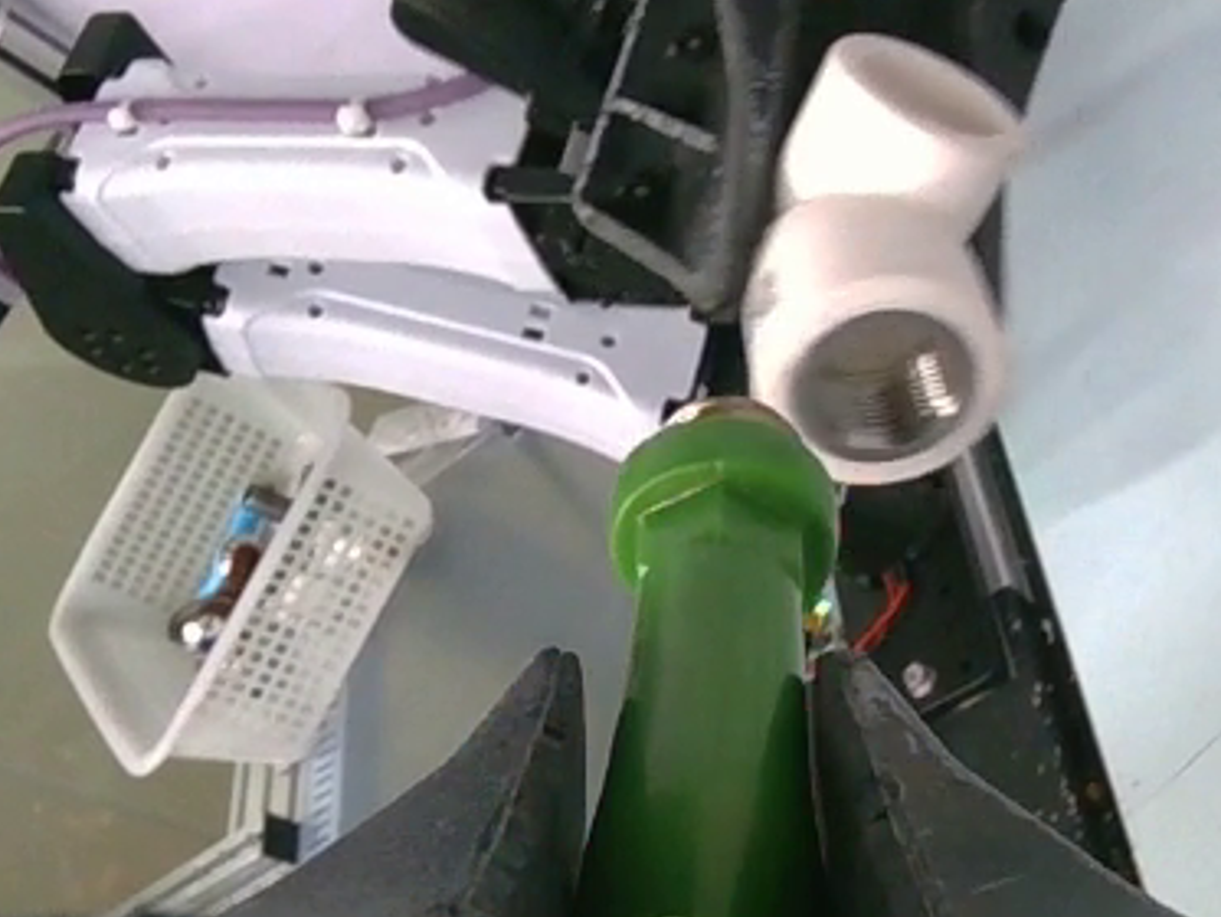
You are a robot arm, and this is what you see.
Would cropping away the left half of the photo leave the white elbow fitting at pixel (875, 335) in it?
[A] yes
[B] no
A
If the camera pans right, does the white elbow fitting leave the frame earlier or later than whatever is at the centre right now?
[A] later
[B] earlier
A
